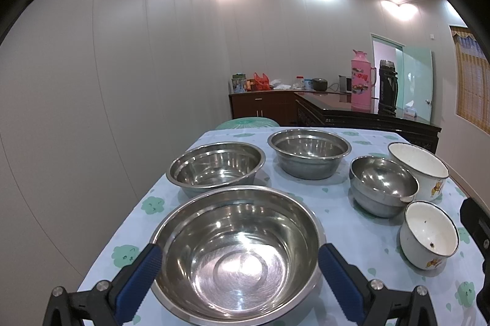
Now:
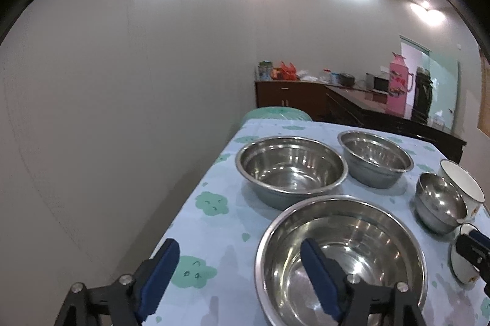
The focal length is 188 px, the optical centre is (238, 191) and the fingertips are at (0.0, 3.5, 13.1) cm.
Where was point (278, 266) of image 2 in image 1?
[180, 254]
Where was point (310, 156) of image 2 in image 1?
[237, 158]
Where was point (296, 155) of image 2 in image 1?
[226, 158]
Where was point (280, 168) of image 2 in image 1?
[211, 172]
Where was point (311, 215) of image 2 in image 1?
[201, 209]
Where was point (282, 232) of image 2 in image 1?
[176, 226]
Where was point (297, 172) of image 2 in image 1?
[224, 173]
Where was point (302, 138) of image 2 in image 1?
[226, 143]
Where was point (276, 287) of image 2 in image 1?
[180, 271]
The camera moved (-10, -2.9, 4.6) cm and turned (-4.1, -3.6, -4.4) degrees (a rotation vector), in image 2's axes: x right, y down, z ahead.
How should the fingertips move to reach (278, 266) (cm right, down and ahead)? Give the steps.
Match in image 1: (180, 254)
Lens distortion: too large to triangulate
Estimated depth: about 18.0 cm
Right of the camera: about 4.1 cm
Down from the camera: about 7.6 cm
From the fingertips = (right, down, depth) - fingertips = (4.1, 7.6, 18.0) - (0.0, 3.5, 13.1) = (4.1, 4.1, 4.9) cm
Between the fingers? no
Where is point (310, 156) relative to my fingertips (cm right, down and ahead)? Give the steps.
Match in image 1: (237, 158)
Lens distortion: too large to triangulate
Estimated depth: about 31.8 cm
Right of the camera: about 13.0 cm
Down from the camera: about -6.3 cm
From the fingertips = (right, down, depth) - fingertips = (13.0, -6.3, 31.8) - (0.0, 3.5, 13.1) = (13.0, -9.8, 18.7) cm
Between the fingers? no
